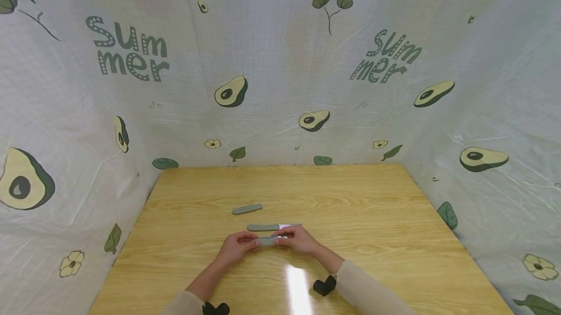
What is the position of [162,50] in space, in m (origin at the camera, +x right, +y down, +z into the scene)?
(-0.265, -0.269, 0.454)

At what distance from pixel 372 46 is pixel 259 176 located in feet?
1.892

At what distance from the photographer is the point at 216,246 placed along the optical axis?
1.906 ft

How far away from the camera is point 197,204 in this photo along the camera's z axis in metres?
0.678

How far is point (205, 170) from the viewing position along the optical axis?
809mm

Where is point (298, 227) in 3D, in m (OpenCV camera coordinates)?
(0.051, 0.214, 0.552)

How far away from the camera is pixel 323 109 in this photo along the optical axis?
1.994 feet

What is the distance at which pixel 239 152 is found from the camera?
2.494 ft

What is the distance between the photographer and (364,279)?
430mm

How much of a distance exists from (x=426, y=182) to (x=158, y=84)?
3.055 ft

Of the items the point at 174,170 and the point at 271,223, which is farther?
the point at 174,170

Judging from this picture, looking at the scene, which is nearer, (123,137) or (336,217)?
(123,137)

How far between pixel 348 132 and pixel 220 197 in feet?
1.722

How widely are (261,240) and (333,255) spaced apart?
18.8 centimetres

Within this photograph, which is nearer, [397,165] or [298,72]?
[298,72]

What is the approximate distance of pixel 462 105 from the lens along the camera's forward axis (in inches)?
22.69

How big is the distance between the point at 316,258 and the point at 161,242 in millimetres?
444

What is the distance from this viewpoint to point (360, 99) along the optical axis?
0.598 metres

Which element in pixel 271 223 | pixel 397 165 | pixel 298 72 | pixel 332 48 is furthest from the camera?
pixel 397 165

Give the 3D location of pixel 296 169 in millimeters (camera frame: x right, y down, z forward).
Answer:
(69, 53, 834)

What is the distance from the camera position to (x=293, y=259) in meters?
0.559

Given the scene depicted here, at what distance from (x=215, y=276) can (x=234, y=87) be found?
512mm

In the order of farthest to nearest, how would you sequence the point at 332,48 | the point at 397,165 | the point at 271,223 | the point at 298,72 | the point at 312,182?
the point at 397,165
the point at 312,182
the point at 271,223
the point at 298,72
the point at 332,48
